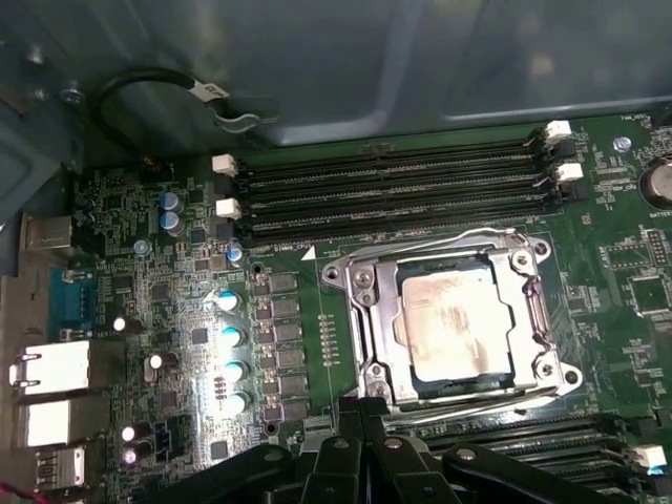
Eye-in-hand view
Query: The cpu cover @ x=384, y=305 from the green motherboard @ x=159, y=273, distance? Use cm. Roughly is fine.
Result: 10 centimetres
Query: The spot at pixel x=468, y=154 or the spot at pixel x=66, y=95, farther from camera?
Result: the spot at pixel x=468, y=154
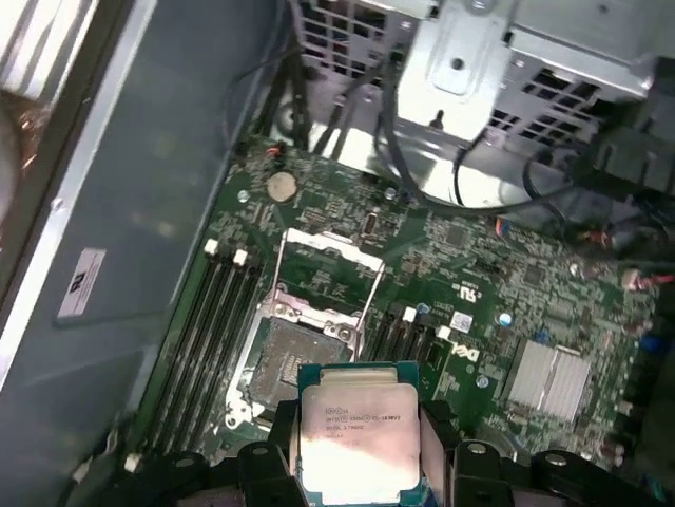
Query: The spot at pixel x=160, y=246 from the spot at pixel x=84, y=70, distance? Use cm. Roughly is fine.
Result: 11 centimetres
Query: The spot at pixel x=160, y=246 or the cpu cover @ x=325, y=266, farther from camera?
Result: the cpu cover @ x=325, y=266
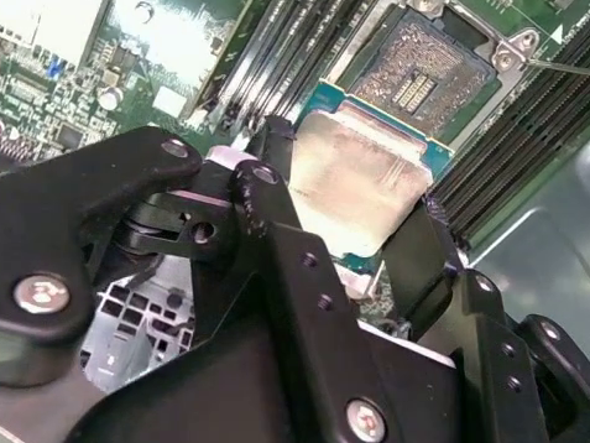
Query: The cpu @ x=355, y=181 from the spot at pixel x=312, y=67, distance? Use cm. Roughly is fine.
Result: 10 centimetres
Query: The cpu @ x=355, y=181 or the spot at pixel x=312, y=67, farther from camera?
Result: the spot at pixel x=312, y=67
